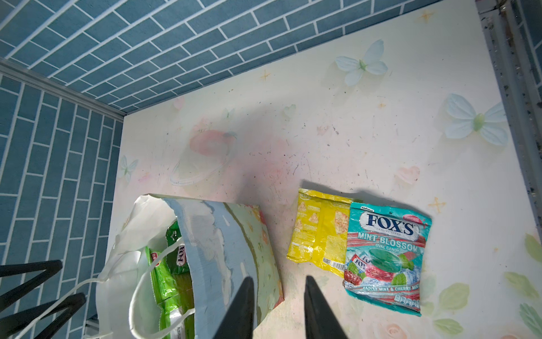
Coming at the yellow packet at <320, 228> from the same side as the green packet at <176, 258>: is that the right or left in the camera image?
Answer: left
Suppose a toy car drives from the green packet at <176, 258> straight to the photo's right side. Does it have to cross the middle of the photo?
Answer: yes
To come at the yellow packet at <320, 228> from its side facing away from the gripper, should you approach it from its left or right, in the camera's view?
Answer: right
